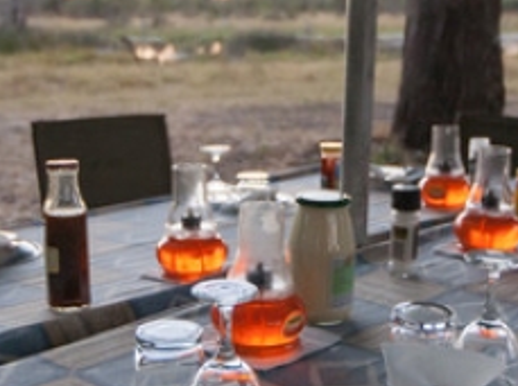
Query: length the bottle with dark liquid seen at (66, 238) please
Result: 19.2 centimetres
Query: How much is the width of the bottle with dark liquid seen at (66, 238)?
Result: 5.5 centimetres
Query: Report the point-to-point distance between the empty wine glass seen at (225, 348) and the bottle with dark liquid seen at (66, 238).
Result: 37.2 centimetres
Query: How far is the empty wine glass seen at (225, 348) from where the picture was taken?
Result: 91.1 centimetres
